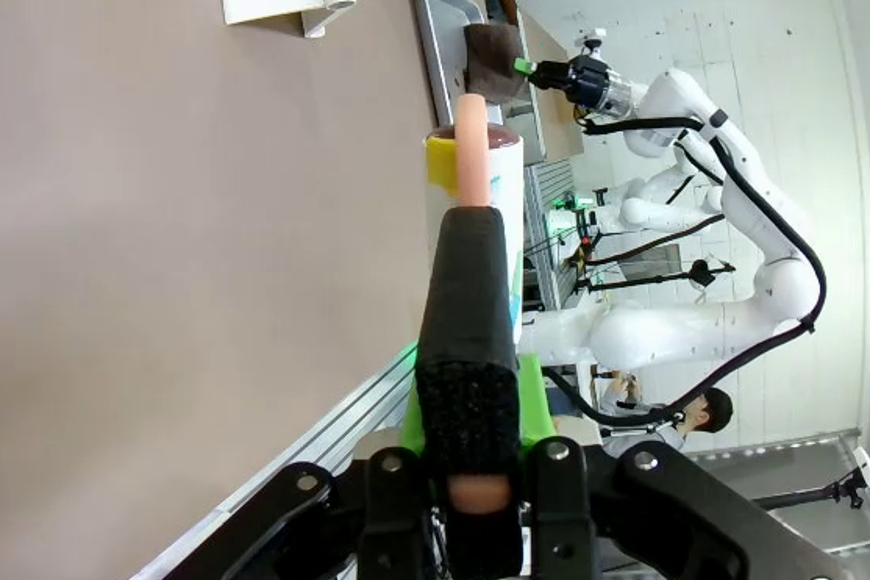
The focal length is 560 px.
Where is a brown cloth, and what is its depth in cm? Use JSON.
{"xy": [491, 42], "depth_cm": 98.7}
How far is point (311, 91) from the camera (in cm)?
52.9
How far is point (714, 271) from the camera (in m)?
2.64
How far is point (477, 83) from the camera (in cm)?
101.0
